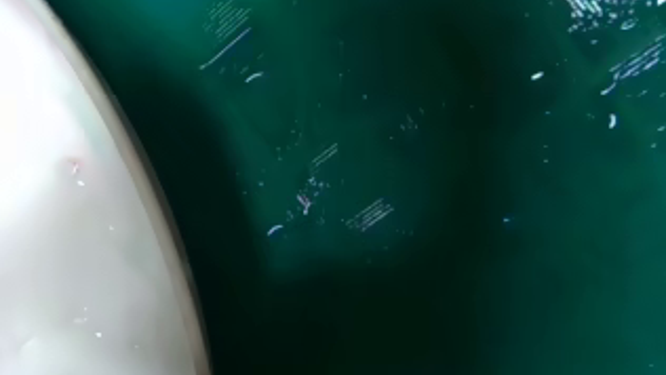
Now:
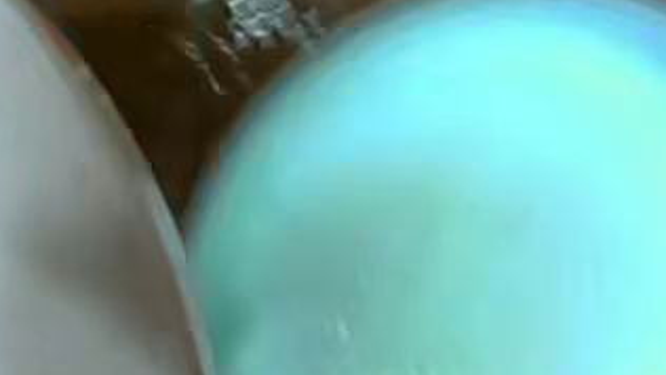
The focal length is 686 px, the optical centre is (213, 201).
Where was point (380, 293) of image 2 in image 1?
out of view
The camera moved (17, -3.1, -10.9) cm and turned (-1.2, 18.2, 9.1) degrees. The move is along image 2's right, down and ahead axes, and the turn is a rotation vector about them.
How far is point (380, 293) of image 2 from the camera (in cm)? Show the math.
Same point in image 1: out of view, so can't triangulate
Estimated depth ≈ 21.2 cm
